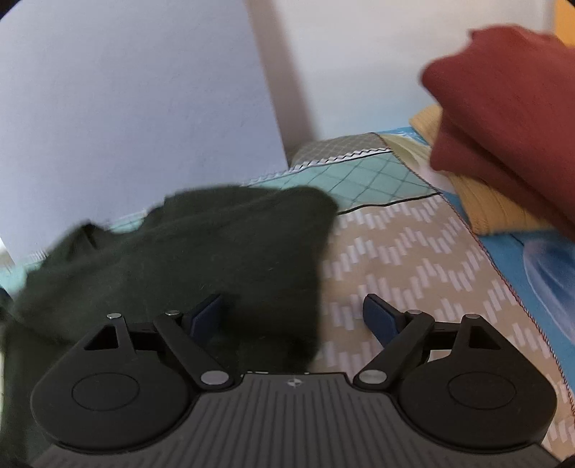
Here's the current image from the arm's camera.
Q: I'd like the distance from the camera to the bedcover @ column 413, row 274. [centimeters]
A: 16.7
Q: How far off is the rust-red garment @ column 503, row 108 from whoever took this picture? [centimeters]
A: 12.3
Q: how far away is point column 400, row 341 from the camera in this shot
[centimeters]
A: 7.4
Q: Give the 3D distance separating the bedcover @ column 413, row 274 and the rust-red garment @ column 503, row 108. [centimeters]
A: 13.5
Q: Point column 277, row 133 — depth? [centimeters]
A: 28.1
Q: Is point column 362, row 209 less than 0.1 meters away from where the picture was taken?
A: no
